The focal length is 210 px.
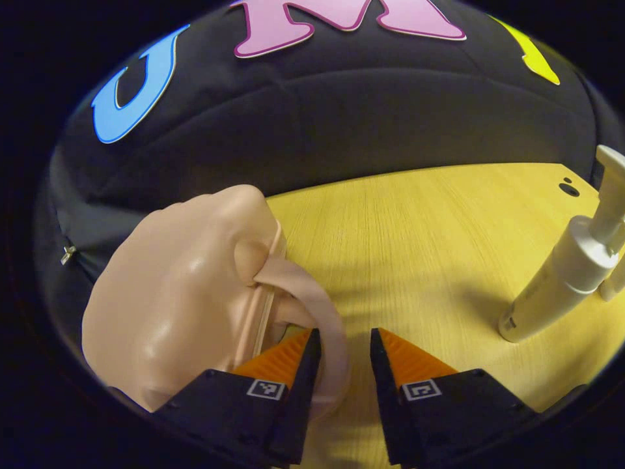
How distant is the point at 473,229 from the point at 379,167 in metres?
0.21

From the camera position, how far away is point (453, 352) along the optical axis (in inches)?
4.76

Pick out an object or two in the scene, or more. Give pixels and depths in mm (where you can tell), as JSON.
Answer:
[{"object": "white pump bottle", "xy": [571, 273]}, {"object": "wooden table", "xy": [425, 247], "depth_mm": 218}, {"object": "pale pink suitcase", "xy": [178, 306]}]

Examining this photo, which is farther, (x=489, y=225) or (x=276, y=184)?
(x=276, y=184)

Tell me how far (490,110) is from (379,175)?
269 millimetres

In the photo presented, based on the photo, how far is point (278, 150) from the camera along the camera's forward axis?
33.7 cm

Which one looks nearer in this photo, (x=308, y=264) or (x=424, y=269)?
(x=424, y=269)

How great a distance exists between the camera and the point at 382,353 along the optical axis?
95 mm

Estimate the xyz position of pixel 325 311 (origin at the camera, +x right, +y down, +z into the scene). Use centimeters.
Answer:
(0.7, 5.8, 13.0)

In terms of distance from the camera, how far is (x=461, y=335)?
129 millimetres

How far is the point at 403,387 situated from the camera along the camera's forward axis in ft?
0.18

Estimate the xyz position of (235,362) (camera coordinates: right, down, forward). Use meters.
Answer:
(-0.056, 0.095, 0.108)

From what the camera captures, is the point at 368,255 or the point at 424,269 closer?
the point at 424,269

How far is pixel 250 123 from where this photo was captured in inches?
11.36

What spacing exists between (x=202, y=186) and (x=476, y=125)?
57.4 cm

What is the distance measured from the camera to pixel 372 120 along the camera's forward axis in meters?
0.27

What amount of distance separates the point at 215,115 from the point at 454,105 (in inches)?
15.38

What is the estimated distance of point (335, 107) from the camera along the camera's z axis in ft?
0.85
